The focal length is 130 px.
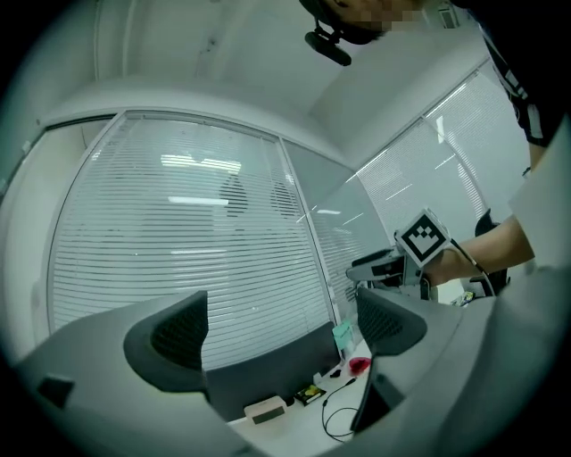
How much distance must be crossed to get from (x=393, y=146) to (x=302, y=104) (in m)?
1.80

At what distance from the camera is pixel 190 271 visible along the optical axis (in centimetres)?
43.5

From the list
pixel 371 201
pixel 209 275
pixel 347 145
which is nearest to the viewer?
pixel 209 275

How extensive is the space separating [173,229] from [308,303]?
698 mm

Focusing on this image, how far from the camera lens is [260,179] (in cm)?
81.8

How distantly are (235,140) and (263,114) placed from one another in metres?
0.72

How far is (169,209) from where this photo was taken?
47.8cm

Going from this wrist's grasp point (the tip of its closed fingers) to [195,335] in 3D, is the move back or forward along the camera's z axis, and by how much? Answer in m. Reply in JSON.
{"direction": "back", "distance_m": 0.035}

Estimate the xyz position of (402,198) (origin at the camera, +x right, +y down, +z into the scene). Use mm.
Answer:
(1463, -353, 1358)

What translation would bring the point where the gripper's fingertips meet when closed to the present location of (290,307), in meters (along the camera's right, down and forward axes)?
(0.013, 0.318, 0.455)

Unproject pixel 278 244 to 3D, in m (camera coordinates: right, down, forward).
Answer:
(-0.036, 0.089, 0.686)

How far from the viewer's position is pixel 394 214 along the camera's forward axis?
1441 mm

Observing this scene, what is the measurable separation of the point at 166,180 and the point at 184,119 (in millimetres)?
649

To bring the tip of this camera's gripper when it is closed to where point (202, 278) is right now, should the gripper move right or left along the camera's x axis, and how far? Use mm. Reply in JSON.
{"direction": "left", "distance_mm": 324}

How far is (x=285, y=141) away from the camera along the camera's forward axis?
1.19m

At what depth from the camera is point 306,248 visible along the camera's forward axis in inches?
30.11

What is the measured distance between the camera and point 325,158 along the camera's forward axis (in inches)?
58.23

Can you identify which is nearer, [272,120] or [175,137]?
[175,137]

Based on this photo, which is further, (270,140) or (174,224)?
(270,140)

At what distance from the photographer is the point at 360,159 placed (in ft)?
5.84

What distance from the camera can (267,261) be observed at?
0.61 m

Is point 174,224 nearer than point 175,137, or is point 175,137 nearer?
point 174,224

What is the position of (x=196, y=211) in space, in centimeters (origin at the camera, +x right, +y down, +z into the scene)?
(-39.9, -6.6, 54.0)

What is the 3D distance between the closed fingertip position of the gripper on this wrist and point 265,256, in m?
0.53

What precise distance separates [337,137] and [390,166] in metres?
1.11

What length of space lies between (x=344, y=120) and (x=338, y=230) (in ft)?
7.55

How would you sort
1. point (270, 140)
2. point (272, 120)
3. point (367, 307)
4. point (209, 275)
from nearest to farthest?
point (367, 307) < point (209, 275) < point (270, 140) < point (272, 120)
